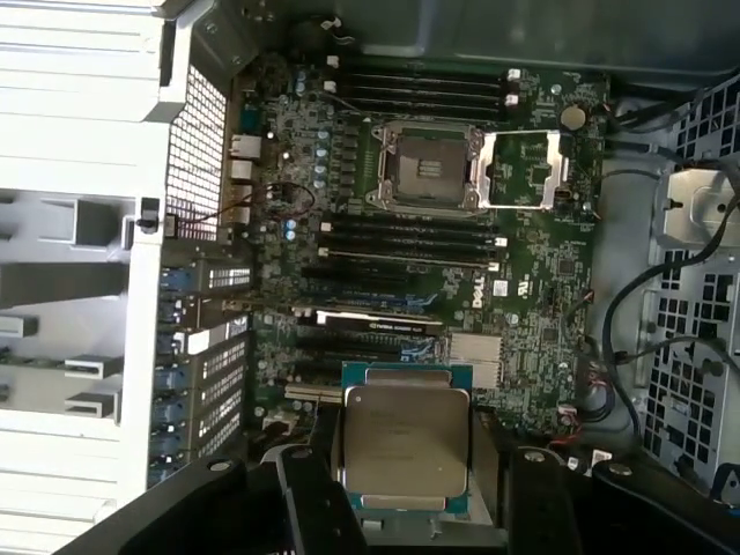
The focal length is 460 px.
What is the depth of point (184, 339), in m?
0.284
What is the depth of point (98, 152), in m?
0.420
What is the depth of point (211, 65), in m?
0.303
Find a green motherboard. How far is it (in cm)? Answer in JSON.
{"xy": [374, 272], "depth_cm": 38.8}
